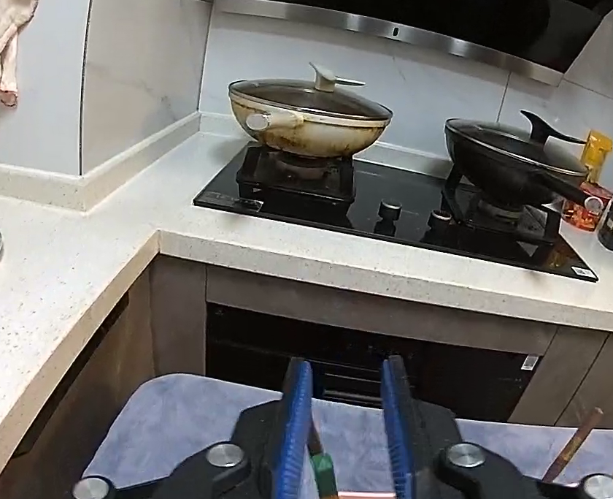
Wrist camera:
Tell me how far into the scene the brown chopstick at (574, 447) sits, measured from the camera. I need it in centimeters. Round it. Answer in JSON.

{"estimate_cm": 22}

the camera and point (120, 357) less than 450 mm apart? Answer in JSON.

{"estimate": false}

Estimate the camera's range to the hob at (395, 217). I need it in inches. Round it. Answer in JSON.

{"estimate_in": 30}

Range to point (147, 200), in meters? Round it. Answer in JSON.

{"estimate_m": 0.73}

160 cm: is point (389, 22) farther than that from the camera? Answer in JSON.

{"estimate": false}

